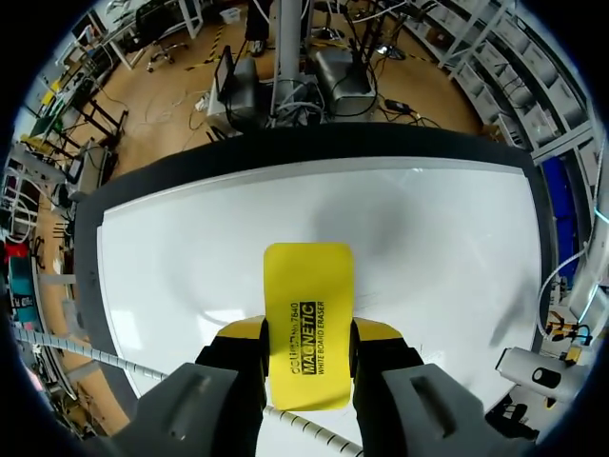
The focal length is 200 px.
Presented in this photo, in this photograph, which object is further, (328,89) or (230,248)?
(328,89)

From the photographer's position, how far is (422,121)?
1.127 metres

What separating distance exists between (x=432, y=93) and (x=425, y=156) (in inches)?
68.49

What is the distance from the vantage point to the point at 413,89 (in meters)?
1.177

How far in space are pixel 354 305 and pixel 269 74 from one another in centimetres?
137.7

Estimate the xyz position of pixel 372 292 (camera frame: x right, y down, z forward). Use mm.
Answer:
(67, 64, 200)

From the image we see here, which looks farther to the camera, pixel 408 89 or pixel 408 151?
pixel 408 89

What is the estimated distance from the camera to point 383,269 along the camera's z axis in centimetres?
20.4

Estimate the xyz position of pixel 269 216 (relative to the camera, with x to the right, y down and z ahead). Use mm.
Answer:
(-41, -17, 204)

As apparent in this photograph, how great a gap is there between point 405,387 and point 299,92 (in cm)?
101.2

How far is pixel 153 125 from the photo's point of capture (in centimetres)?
102.6

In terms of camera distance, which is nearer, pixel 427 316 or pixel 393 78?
pixel 427 316

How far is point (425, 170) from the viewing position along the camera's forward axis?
22.3cm

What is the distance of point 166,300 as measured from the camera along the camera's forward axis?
0.184 meters

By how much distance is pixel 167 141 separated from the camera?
1.011 metres

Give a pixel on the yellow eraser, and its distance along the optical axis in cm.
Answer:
(306,280), 9.8 cm

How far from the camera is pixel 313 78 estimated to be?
0.855 meters

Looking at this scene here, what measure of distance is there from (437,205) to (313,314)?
217 mm
